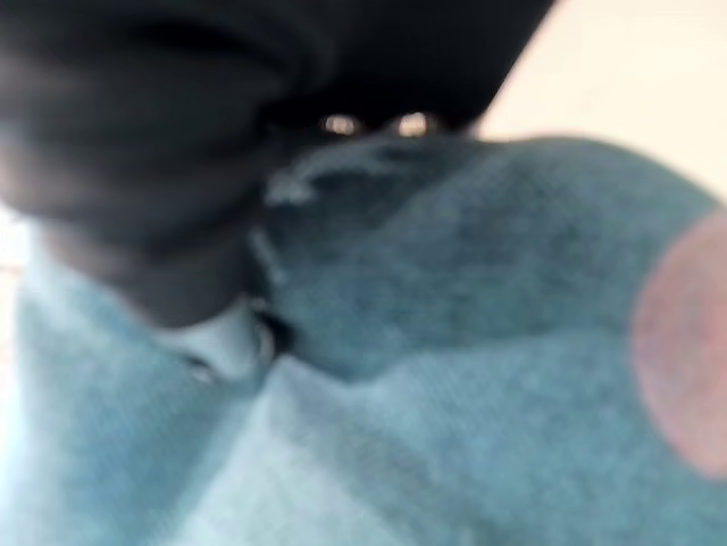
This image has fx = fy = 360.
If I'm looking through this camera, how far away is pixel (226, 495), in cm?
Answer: about 11.2 cm
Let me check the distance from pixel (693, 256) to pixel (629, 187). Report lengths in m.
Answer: about 0.027 m
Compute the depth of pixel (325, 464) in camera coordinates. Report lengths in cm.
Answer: about 10.6 cm
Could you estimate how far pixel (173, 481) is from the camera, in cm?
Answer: about 11.4 cm
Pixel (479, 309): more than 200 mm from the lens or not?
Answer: no
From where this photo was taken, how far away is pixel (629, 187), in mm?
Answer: about 76 mm
